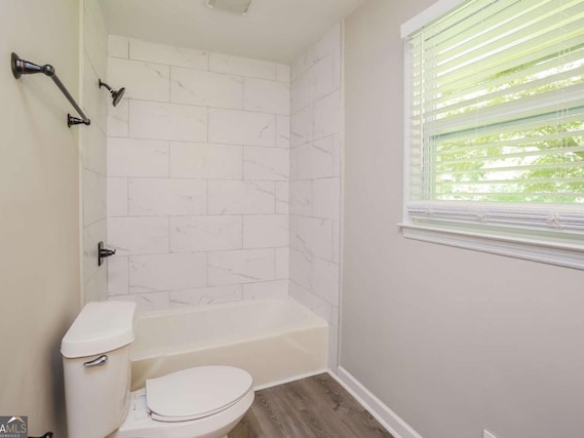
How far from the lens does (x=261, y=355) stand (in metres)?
2.17

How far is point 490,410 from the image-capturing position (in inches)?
50.7

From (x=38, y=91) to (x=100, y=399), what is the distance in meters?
1.11

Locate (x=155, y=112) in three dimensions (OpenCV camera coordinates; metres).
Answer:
(-1.06, -0.83, 2.52)

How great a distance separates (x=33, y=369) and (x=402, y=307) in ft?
5.17

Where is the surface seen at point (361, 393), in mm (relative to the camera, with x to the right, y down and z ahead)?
(434, 1086, 2025)

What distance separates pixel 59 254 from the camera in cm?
130

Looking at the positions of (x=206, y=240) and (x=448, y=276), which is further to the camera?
(x=206, y=240)

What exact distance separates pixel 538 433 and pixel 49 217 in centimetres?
190

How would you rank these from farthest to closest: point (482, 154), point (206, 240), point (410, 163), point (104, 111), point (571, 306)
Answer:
point (206, 240) → point (104, 111) → point (410, 163) → point (482, 154) → point (571, 306)

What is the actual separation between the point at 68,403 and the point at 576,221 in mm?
1797

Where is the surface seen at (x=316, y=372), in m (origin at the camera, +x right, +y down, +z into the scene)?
(0.18, 1.12, 2.36)

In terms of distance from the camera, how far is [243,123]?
280 centimetres

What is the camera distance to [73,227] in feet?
4.93

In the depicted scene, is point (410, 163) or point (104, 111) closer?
point (410, 163)

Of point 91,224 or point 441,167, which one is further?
point 91,224

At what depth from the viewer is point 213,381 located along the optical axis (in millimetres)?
1515

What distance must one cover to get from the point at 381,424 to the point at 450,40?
198 cm

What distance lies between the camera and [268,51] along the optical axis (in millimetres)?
2661

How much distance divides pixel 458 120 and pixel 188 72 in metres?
2.10

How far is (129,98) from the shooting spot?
2.44 meters

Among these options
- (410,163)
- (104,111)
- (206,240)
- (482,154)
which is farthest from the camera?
(206,240)

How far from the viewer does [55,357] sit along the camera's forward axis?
128 centimetres
